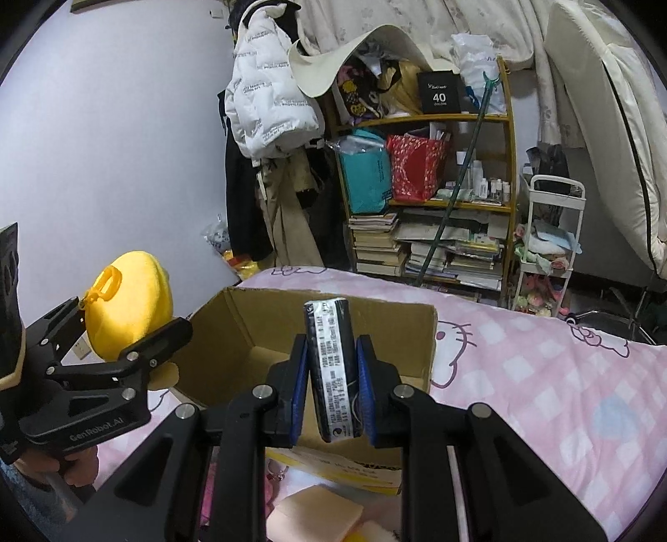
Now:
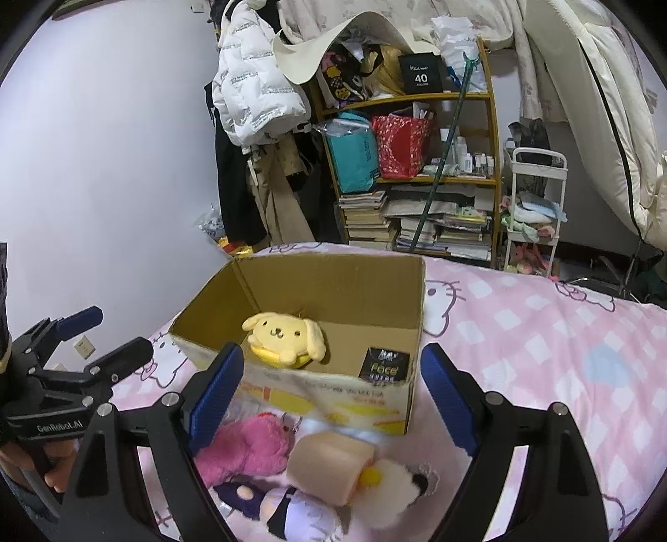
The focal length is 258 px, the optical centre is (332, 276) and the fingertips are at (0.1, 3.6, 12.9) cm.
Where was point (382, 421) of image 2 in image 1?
[373, 485]
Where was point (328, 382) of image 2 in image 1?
[316, 454]
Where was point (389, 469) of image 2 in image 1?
[376, 536]
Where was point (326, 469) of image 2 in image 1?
[306, 532]
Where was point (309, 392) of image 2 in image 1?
[295, 456]
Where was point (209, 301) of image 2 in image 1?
[198, 335]
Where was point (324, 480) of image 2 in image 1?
out of view
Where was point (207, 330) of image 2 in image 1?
[196, 370]
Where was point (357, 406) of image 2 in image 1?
[345, 474]
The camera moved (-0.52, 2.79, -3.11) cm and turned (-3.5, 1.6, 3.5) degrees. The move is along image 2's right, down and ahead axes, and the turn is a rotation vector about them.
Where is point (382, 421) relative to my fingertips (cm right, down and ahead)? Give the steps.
In image 1: (373, 485)
Lens distortion: too large to triangulate
Estimated depth: about 19.0 cm
Right of the camera: about 4.3 cm
Down from the camera: about 12.2 cm
From the fingertips = (right, down, depth) - fingertips = (4.3, 12.2, 19.0) - (0.1, 3.6, 12.9) = (4.2, 8.6, 6.1) cm
Would the fingertips close on that exact spot? no
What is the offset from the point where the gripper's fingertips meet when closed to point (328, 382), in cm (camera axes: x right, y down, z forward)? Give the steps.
In image 1: (316, 454)
Lens distortion: too large to triangulate
Estimated depth: about 16.0 cm
Right of the camera: about -0.2 cm
Down from the camera: about 6.9 cm
From the fingertips = (right, down, depth) - fingertips = (-0.2, 6.9, 16.0) - (0.1, 3.6, 12.9) = (-0.3, 3.3, 3.1) cm
Would the fingertips close on that exact spot? no
